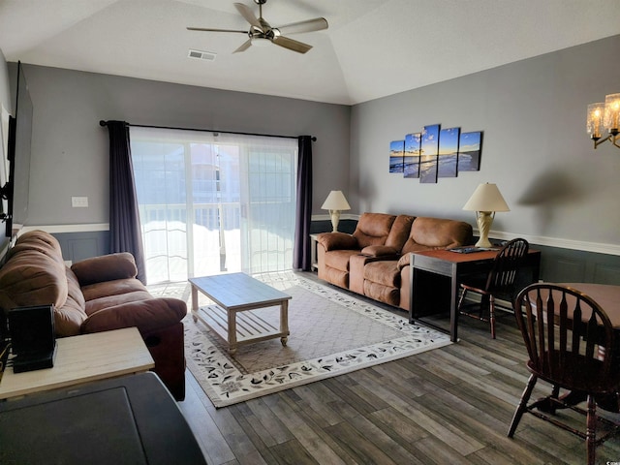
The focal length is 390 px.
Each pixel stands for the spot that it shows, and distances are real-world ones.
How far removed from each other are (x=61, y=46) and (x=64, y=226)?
6.43 ft

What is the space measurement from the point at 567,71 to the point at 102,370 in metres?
4.36

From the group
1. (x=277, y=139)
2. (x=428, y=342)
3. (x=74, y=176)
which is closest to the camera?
(x=428, y=342)

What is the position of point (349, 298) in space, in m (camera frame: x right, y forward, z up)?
(0.47, 4.70, -0.79)

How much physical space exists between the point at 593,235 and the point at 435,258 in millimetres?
1458

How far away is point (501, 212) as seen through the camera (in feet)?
14.0

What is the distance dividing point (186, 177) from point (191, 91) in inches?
44.5

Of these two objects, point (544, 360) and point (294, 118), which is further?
point (294, 118)

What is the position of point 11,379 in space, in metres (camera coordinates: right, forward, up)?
(-1.15, 1.52, -0.57)

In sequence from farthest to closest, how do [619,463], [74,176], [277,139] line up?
[277,139] > [74,176] > [619,463]

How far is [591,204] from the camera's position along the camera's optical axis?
3.54 meters

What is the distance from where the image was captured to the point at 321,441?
210cm

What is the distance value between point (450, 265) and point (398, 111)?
2934 millimetres

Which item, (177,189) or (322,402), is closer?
(322,402)

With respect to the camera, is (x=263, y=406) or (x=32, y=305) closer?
(x=32, y=305)

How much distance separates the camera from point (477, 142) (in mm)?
4477

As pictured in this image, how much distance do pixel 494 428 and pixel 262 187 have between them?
170 inches

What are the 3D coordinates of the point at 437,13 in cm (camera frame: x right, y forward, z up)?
(124, 382, 214)

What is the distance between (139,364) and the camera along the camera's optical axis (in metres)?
1.64

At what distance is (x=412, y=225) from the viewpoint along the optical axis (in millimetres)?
4930

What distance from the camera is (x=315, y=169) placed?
6211mm

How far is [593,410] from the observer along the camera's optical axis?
6.19ft

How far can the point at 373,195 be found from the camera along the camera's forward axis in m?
6.08
